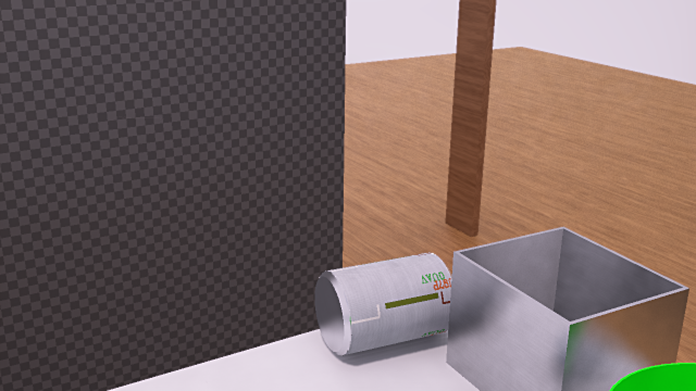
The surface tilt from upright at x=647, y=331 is 0°.
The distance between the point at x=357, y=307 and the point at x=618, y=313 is 20.7 cm.
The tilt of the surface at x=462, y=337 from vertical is 0°.
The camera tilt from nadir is 70°.
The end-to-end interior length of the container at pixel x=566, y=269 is 12.7 cm.
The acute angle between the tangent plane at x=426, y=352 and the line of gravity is 90°.
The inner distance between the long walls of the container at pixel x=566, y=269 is 11.3 cm.
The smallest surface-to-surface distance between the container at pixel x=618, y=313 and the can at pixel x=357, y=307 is 1.7 cm.
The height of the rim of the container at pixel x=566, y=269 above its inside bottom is 10.2 cm.
